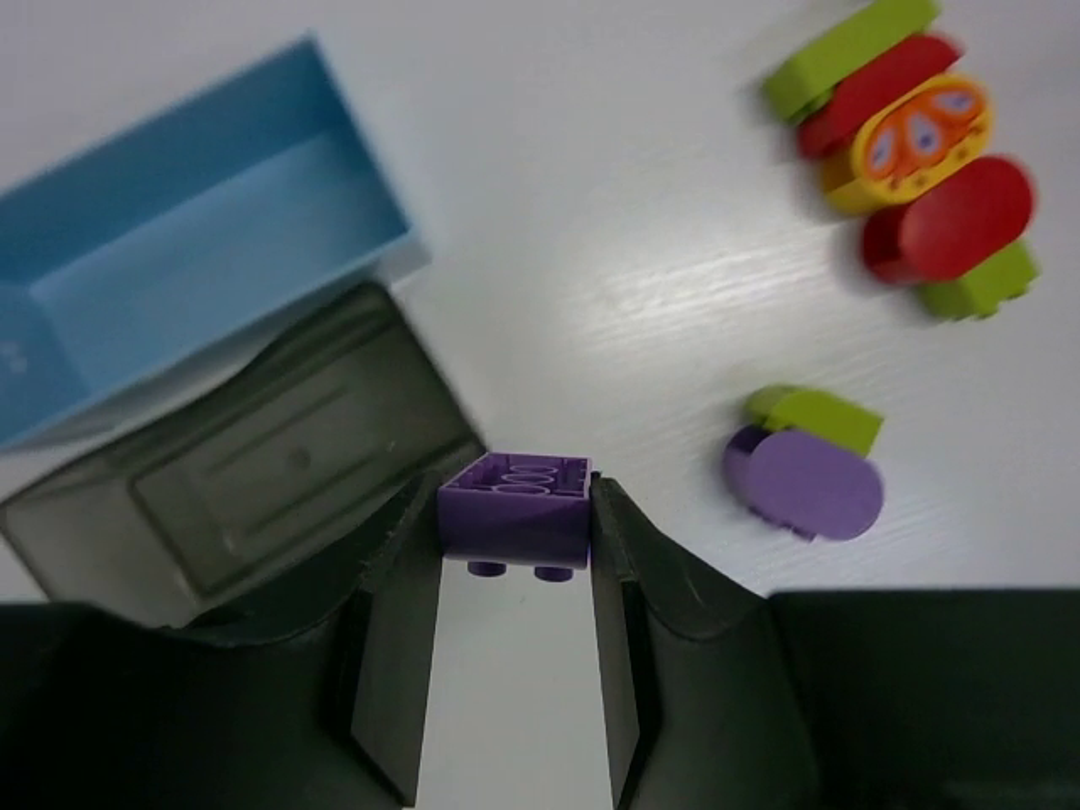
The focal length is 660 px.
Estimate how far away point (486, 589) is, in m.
0.305
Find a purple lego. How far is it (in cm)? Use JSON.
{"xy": [515, 510], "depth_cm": 13.7}
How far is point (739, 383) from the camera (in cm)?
30.5
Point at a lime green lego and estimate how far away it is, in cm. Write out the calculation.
Pixel: (815, 412)
Opposite edges: (750, 397), (875, 432)
Span in the image = √((875 - 750)² + (432 - 397)²) = 130 px
Physical span ≈ 5.3 cm
Depth = focal length · physical span / span in the image = 660 · 5.3 / 130 = 26.9 cm
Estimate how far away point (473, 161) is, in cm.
29.0
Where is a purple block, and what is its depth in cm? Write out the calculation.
Pixel: (800, 481)
Opposite edges: (724, 451), (876, 516)
Span in the image = √((876 - 724)² + (516 - 451)²) = 165 px
Physical span ≈ 6.9 cm
Depth = focal length · physical span / span in the image = 660 · 6.9 / 165 = 27.6 cm
